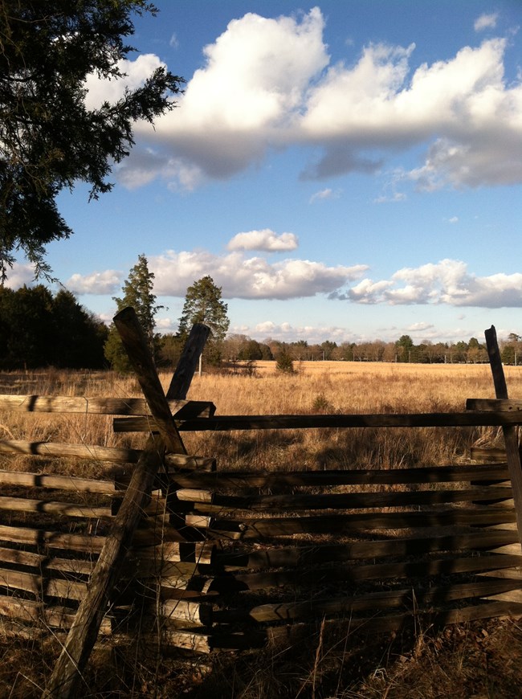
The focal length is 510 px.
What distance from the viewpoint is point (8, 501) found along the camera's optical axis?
3.96 m

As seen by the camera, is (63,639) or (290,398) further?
(290,398)

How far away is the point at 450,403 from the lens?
15.5 m

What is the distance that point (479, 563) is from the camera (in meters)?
4.08

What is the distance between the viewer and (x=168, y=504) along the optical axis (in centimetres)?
337

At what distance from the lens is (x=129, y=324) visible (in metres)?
2.76

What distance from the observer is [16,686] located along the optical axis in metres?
2.80

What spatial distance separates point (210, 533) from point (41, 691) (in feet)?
4.05

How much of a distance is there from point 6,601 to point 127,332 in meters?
2.27

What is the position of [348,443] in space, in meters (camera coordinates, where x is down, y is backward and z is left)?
(1.68, -9.23, -1.58)

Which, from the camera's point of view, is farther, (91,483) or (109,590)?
(91,483)

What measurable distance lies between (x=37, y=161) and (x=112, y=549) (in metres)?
6.46

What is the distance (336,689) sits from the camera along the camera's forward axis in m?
2.77

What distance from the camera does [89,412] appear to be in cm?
362

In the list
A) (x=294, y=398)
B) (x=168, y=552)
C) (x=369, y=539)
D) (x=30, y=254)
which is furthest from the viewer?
(x=294, y=398)

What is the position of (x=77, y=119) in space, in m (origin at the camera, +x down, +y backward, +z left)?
(-3.41, -7.60, 2.72)

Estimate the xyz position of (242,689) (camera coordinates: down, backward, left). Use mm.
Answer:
(1909, -2881, 101)

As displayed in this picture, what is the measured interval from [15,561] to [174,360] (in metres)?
33.7

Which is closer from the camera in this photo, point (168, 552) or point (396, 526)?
point (168, 552)

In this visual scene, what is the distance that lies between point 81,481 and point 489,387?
82.3 feet

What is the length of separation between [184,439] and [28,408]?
5205mm

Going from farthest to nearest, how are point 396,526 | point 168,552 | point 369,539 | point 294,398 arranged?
point 294,398, point 369,539, point 396,526, point 168,552

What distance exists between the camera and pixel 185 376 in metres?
3.68
